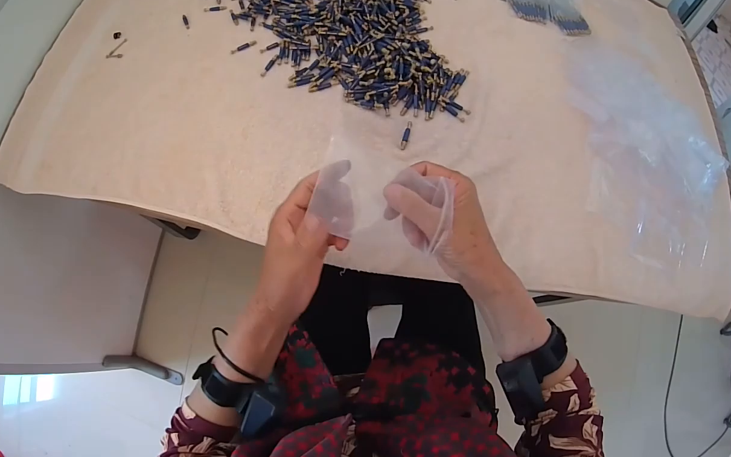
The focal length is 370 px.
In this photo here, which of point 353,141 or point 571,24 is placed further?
point 571,24

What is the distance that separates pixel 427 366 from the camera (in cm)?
50.3

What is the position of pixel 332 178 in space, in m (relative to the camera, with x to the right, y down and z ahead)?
(-0.028, -0.042, 0.309)

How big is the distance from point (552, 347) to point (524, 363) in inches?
1.69

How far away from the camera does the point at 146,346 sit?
3.485ft

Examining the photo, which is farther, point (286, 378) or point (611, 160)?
point (286, 378)

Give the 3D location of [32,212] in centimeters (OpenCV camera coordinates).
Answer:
(-80.7, -2.2, 63.3)

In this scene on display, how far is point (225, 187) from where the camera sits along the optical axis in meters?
0.412

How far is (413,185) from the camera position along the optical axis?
32.0 centimetres

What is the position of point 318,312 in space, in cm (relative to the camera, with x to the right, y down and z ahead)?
(-8.4, 15.5, 67.2)

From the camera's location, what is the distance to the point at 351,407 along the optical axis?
1.388 feet

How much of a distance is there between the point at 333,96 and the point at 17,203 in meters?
0.803

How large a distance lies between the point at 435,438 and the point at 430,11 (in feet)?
1.859

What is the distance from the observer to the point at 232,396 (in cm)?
32.2

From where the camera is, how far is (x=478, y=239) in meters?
0.304

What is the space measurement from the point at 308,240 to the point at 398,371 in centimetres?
30.5

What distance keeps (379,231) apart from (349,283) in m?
0.301

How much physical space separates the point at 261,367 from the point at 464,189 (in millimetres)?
253

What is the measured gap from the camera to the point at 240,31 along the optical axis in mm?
479

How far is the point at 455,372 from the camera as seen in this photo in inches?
20.66
